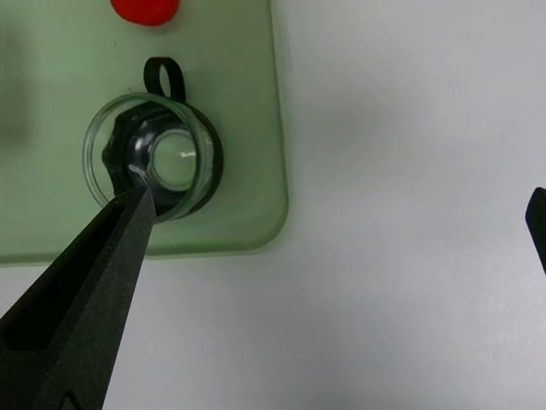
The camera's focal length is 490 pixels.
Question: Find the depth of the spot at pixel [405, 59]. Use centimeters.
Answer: 29.3 cm

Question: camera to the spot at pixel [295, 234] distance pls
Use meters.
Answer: 0.317 m

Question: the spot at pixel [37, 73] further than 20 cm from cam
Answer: Yep

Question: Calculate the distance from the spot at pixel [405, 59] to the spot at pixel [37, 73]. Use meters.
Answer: 0.255 m

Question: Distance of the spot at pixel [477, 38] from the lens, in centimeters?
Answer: 28.1 cm

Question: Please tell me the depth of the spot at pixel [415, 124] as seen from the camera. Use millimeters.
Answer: 293 mm

